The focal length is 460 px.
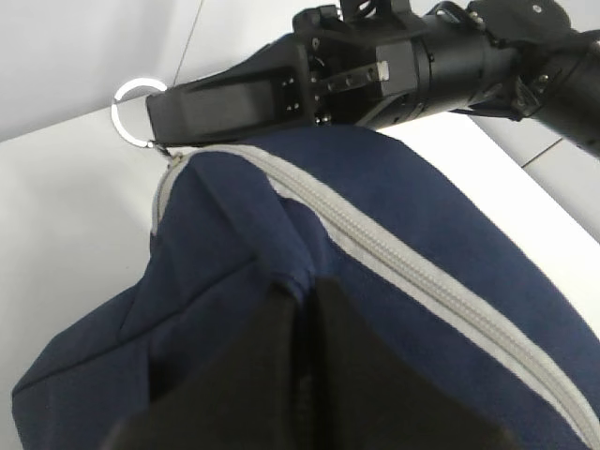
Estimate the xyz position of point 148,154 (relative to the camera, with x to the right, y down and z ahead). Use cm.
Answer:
(-13.5, -4.9, 41.3)

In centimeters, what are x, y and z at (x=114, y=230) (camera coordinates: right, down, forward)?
(-14.2, 1.6, 35.5)

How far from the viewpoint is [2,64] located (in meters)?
0.309

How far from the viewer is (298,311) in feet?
0.325

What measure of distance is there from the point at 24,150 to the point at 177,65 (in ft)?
0.561

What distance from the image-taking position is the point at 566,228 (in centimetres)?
68.6

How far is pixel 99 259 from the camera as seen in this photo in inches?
13.24

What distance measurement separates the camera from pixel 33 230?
0.326 m

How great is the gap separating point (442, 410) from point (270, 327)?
0.037 m

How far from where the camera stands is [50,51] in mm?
332

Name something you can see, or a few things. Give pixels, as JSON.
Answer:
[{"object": "thin metal pull ring", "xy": [137, 112]}]

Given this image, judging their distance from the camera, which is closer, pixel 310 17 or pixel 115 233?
pixel 310 17

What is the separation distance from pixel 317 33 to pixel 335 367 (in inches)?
5.74

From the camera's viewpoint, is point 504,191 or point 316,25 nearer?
point 316,25

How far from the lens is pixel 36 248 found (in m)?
0.320

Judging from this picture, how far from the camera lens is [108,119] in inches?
16.33

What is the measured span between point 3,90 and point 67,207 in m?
0.091

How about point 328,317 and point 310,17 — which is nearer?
point 328,317
